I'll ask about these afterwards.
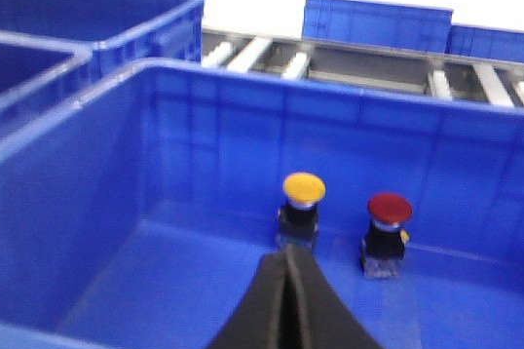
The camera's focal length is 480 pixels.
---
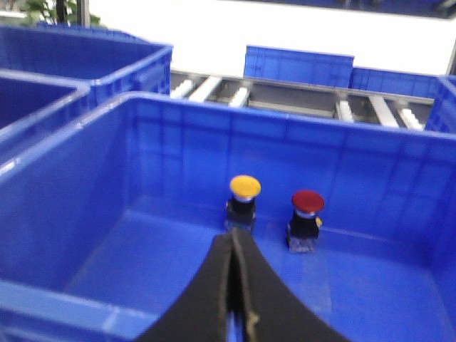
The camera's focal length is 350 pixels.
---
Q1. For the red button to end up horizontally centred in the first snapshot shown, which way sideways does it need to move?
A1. Left

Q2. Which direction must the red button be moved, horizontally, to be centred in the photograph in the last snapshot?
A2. Left

